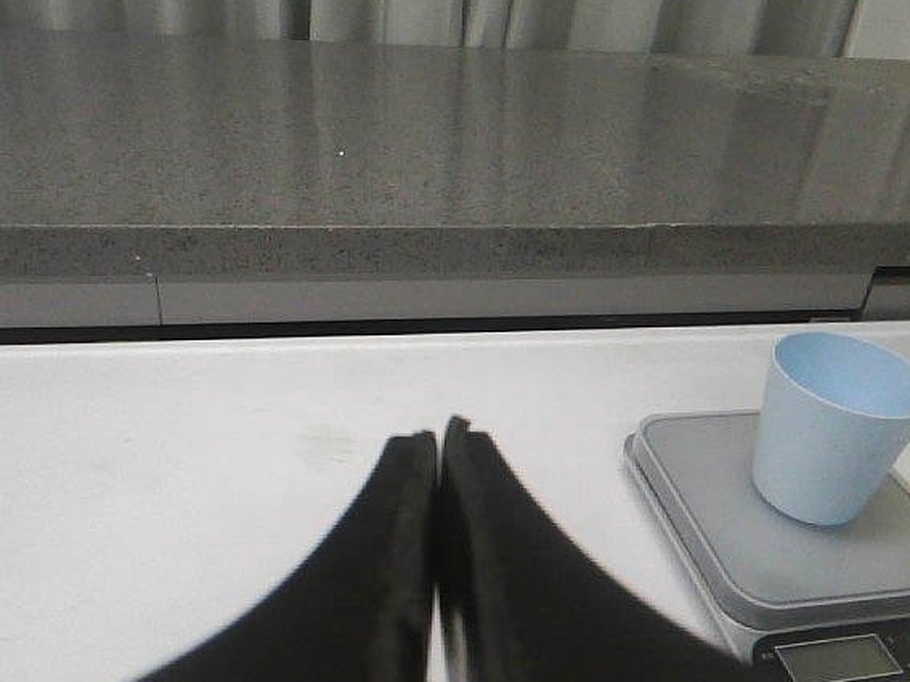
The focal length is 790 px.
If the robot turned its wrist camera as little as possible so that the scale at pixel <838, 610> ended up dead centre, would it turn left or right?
Right.
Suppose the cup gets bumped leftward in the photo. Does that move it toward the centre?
Yes.
